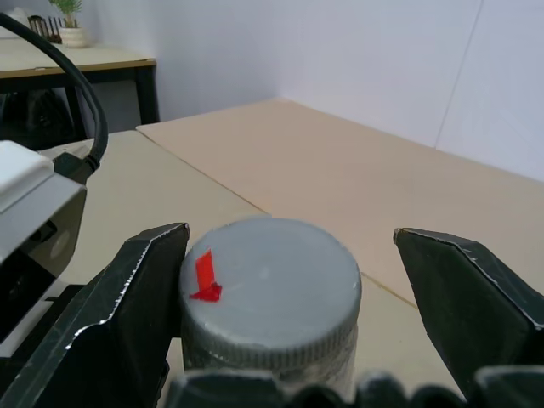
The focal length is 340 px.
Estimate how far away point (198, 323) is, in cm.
6.7
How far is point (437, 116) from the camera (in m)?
0.630
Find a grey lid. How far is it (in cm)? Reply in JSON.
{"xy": [286, 310], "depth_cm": 6.9}
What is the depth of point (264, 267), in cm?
7.9
